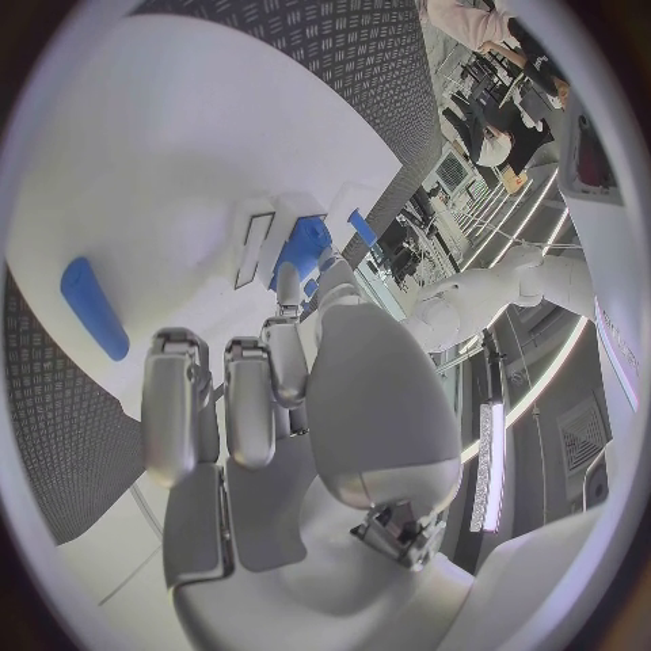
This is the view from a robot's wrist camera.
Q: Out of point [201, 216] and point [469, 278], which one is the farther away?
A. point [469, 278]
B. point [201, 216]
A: A. point [469, 278]
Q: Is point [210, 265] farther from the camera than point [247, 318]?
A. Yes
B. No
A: B. No
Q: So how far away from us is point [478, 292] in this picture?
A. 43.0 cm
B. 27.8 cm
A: B. 27.8 cm
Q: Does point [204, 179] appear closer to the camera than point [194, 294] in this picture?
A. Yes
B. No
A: A. Yes
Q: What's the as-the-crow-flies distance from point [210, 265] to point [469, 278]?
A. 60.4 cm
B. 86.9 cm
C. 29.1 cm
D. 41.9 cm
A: D. 41.9 cm
